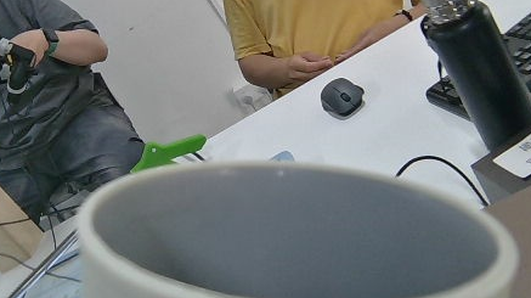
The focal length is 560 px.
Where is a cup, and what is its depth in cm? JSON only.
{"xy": [267, 284], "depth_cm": 15.3}
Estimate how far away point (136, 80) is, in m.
2.488
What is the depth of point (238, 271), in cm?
15.3
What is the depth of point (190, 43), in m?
2.423
